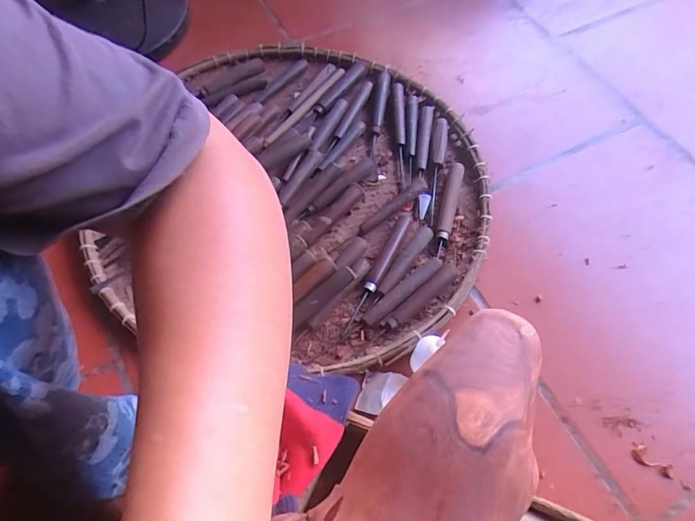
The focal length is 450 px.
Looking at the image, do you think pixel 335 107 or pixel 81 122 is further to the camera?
pixel 335 107

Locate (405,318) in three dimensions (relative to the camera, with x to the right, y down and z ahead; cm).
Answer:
(6.7, 6.7, 51.7)

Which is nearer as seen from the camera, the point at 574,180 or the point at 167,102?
the point at 167,102

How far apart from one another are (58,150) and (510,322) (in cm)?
20.8

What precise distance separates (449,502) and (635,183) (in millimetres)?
589

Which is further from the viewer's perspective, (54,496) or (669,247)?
(669,247)

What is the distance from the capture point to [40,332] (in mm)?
222

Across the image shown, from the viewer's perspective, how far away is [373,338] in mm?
514

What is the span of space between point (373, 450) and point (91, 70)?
0.191 metres

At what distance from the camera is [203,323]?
0.548 feet

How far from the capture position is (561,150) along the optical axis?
664 mm

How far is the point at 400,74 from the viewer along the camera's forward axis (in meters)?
0.634

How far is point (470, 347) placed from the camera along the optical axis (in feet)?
0.705

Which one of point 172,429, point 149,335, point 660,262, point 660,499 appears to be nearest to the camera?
point 172,429

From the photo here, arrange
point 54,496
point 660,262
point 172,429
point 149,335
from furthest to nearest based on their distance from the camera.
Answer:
point 660,262, point 54,496, point 149,335, point 172,429

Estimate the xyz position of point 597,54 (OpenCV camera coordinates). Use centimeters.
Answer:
(38.8, -32.0, 69.6)

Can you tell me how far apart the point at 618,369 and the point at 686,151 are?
0.347 metres

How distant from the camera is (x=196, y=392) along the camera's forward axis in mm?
154

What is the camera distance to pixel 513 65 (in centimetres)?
67.3

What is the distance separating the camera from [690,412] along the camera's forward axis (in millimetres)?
478

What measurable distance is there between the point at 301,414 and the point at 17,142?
11.61 inches

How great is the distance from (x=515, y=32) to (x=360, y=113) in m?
0.280

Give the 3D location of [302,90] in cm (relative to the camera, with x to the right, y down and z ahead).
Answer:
(-6.7, -25.4, 66.6)
